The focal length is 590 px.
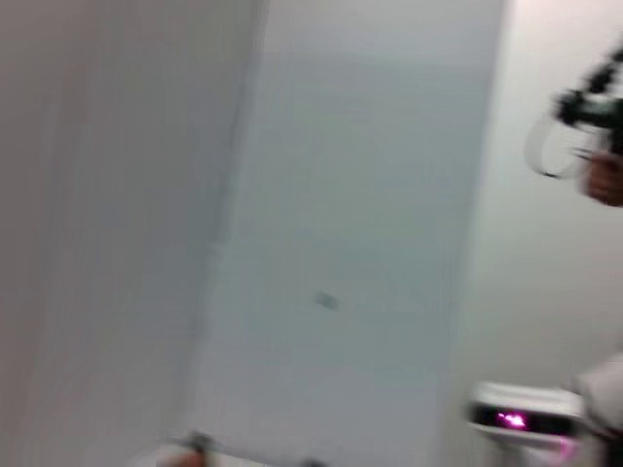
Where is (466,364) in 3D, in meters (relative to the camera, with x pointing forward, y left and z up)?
(1.379, -0.374, -0.297)

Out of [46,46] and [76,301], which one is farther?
[76,301]

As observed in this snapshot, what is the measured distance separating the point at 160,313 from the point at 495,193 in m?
0.991

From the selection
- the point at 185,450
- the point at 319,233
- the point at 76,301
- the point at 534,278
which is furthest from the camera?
the point at 534,278

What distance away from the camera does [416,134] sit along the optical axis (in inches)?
36.93

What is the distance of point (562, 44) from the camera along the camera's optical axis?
145.4 cm

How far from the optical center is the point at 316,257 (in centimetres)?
98.8

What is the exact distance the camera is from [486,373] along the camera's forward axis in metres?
1.403

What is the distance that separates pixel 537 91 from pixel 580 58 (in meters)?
0.121

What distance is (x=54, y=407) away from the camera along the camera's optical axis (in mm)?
603

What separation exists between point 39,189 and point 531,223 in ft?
3.924

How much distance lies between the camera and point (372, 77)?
960 millimetres

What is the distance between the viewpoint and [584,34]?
1.438 m

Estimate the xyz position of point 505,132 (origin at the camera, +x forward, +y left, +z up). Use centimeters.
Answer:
(147.1, -49.4, 25.5)

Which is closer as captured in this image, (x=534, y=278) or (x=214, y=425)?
(x=214, y=425)

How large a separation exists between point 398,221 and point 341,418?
1.097 feet

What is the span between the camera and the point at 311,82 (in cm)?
99.1

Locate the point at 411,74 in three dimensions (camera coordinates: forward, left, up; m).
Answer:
(0.942, -0.168, 0.256)

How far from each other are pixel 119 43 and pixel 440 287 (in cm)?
57.8

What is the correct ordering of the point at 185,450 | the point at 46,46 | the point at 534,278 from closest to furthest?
the point at 46,46
the point at 185,450
the point at 534,278

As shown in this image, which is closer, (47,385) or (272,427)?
(47,385)

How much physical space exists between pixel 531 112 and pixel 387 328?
80.5 cm

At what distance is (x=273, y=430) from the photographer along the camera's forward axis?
1.003 metres
